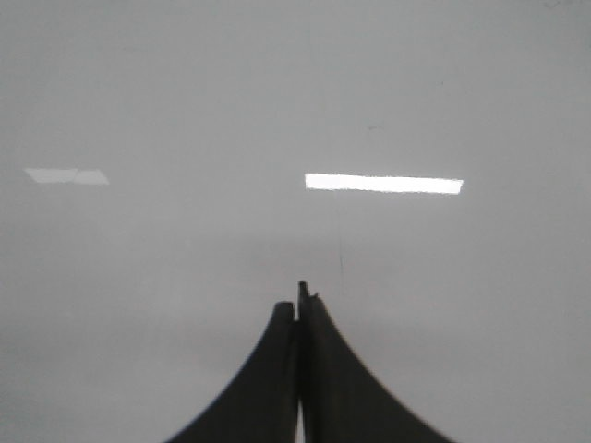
Q1. What is the depth value of the point at [217, 371]?
A1. 322 mm

Q2. How far away does the point at [513, 206] sit from the point where this was shot?
A2. 303 mm

Q3. Estimate, in the real 3D scene, the distance from the point at [513, 206] to the point at [349, 216].
A3. 108 mm

